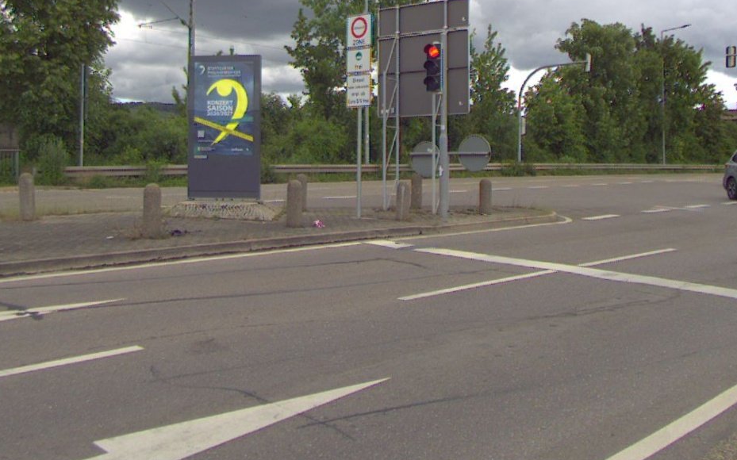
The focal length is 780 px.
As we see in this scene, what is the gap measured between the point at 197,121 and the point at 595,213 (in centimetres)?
876

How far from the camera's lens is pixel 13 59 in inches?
941

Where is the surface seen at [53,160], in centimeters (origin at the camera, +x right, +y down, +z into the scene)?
(-916, -191, 2187)

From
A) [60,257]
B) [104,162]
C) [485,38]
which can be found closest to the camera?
[60,257]

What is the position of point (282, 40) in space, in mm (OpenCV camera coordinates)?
(-3904, -8212, 34517)

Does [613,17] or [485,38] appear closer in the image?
[485,38]

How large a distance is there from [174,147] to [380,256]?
753 inches

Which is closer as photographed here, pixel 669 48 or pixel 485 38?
pixel 485 38

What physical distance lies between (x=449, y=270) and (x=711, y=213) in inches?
433

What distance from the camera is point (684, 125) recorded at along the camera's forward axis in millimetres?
70306

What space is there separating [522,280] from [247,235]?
3.95m

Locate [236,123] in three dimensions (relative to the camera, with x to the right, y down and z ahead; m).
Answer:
(-2.51, -1.93, 14.48)

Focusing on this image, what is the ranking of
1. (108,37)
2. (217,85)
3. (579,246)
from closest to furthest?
(579,246) → (217,85) → (108,37)

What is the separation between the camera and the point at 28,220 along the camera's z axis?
38.6ft

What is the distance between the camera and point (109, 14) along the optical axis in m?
24.5

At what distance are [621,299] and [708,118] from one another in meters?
72.3

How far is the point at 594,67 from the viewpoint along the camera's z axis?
55.3 meters

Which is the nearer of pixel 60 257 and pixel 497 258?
pixel 60 257

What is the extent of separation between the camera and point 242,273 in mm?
8754

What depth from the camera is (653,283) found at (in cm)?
886

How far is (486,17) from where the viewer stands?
46968mm

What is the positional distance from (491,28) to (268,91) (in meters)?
17.3

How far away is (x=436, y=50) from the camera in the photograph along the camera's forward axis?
15188 millimetres
